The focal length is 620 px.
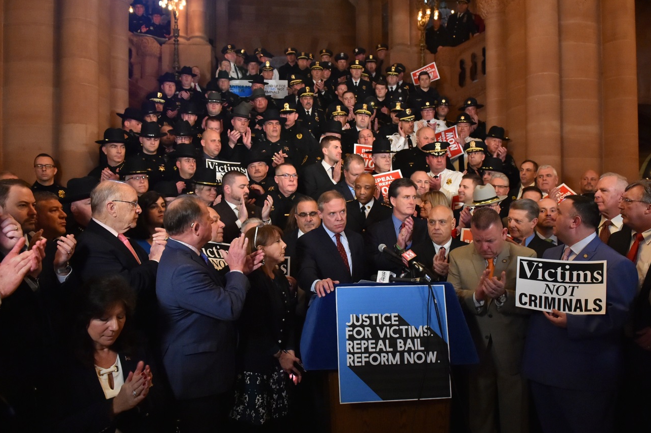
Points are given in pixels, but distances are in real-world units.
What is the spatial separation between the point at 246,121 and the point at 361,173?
297cm

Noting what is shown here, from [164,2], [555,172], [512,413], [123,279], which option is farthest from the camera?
[164,2]

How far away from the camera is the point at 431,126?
38.8 feet

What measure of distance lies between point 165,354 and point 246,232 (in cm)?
129

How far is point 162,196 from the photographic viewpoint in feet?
21.9

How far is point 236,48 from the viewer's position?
22.9 metres

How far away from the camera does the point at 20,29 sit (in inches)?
366

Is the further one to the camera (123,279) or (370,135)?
(370,135)

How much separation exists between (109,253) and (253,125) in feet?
23.2

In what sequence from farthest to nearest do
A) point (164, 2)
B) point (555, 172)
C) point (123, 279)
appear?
point (164, 2), point (555, 172), point (123, 279)

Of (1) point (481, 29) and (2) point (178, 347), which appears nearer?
(2) point (178, 347)

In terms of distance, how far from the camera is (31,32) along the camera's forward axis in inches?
367

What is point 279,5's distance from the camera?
78.0 feet

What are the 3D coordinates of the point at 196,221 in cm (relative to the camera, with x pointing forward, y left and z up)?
(413, 85, -3)

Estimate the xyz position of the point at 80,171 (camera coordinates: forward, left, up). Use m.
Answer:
(9.59, 3.74, 0.68)

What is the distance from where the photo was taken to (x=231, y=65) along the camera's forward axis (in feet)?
50.4

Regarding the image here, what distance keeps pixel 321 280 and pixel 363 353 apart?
2.53ft

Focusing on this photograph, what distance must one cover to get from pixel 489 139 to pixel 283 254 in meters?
6.69

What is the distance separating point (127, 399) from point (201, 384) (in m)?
0.59

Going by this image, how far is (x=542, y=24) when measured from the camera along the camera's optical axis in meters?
10.8

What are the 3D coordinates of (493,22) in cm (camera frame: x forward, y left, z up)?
(1275, -345, 399)

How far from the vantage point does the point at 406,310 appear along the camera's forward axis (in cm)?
399

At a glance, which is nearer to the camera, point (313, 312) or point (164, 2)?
point (313, 312)
